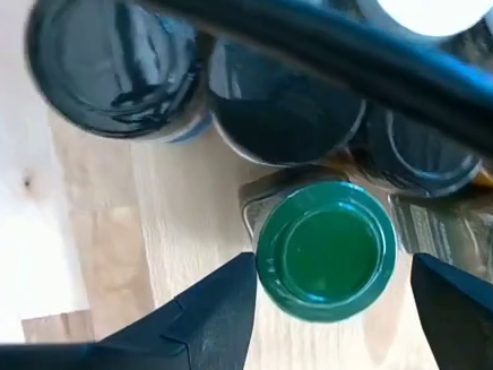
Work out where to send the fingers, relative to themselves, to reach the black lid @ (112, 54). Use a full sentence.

To touch the black lid @ (112, 54), the robot must shift its gripper 60 millimeters left, 59 millimeters up and 8 millimeters forward.

